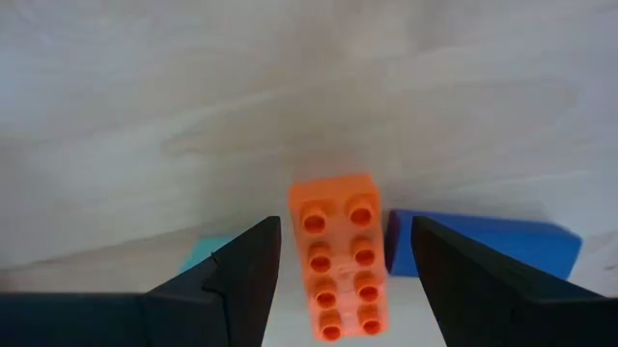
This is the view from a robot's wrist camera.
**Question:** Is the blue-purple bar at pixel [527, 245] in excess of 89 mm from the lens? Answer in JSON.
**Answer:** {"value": true}

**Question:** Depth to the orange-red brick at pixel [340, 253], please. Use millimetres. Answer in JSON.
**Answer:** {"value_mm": 127}

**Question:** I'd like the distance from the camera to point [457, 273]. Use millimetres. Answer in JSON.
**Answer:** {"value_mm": 70}

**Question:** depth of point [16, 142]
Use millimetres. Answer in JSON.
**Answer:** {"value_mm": 135}

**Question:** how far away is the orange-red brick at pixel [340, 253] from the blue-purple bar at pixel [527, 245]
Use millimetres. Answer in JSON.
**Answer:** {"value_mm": 103}

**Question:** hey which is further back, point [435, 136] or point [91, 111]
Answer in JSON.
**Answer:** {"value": "point [435, 136]"}

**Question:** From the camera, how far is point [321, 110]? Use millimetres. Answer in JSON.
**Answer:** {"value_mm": 144}

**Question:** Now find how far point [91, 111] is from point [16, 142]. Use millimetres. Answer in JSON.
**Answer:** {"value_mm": 36}

